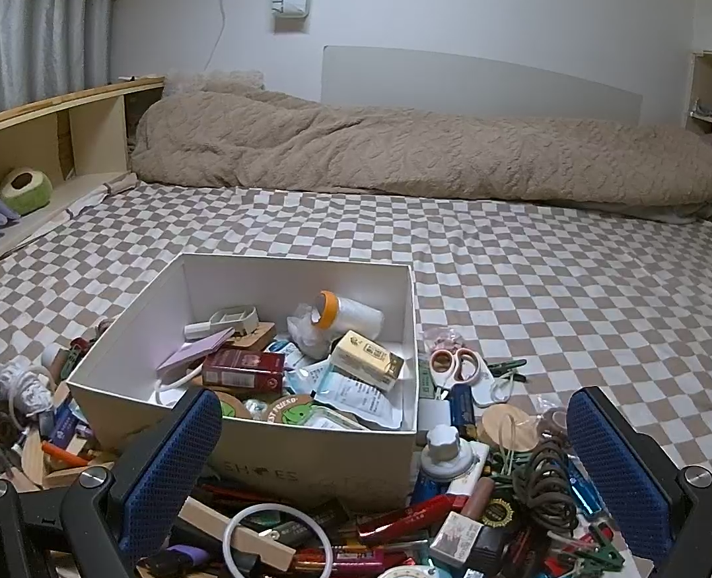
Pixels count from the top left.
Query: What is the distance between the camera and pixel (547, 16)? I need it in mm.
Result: about 1034 mm
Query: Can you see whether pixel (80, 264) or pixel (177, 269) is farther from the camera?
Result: pixel (80, 264)
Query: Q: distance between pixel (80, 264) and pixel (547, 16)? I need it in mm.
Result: about 1514 mm
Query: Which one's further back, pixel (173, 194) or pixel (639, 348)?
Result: pixel (173, 194)
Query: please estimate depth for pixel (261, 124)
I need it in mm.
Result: about 1089 mm
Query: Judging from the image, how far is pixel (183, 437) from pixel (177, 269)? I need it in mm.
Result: about 459 mm
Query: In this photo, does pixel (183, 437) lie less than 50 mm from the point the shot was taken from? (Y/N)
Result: N
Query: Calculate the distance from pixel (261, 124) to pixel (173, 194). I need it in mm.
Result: about 320 mm
